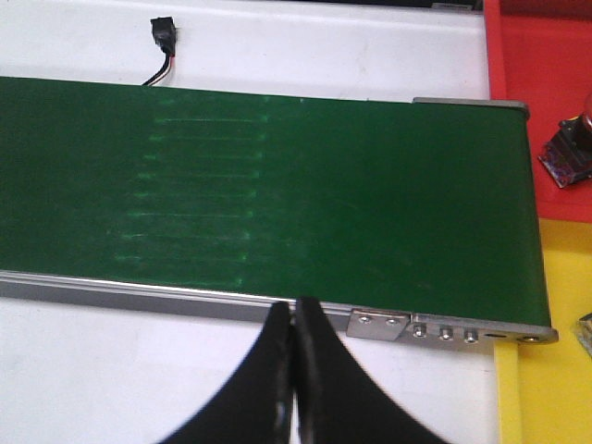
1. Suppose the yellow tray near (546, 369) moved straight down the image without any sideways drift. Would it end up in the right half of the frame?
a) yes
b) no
a
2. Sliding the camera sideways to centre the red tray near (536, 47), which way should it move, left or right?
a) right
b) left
a
